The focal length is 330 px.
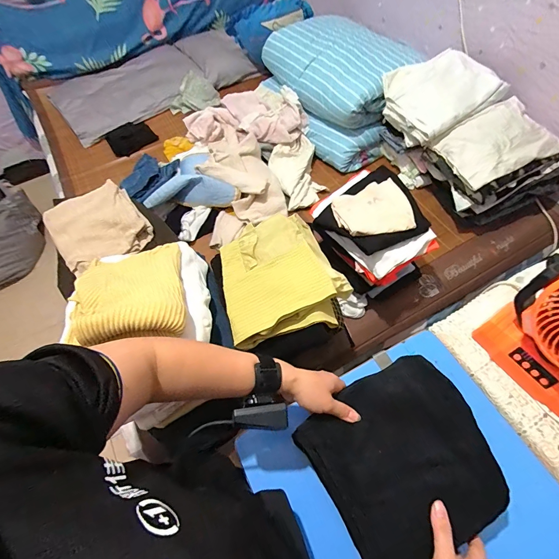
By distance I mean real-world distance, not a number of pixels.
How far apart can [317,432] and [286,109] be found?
1.280 m

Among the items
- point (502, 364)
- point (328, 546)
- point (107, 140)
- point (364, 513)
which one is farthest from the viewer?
point (107, 140)

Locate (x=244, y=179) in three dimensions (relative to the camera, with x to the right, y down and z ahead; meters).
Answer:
(-0.130, -0.370, 1.202)

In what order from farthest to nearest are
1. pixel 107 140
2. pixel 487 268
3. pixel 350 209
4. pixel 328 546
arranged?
pixel 107 140, pixel 487 268, pixel 350 209, pixel 328 546

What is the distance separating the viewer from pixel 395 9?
4.487 ft

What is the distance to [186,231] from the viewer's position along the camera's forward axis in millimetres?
1160

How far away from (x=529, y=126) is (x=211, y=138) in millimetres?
1145

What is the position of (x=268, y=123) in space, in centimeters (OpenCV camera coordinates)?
(-4.6, -63.1, 131.7)

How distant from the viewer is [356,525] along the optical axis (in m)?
0.385

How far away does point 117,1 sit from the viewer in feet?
5.217

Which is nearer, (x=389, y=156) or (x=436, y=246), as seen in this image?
(x=436, y=246)

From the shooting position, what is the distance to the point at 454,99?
102.3 cm

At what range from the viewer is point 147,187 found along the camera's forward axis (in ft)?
3.922

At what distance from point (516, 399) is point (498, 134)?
0.838 metres

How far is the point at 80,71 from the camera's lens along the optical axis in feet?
5.460

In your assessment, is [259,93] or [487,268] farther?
[259,93]

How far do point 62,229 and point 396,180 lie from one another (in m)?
0.900

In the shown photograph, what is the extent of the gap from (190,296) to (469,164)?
0.899 metres

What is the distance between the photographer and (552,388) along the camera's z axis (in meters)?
0.512

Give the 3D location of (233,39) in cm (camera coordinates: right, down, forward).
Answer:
(-23.7, -123.0, 167.7)

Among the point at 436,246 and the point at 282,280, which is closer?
the point at 282,280

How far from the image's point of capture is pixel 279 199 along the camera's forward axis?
48.42 inches

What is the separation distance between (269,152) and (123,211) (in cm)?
70.7
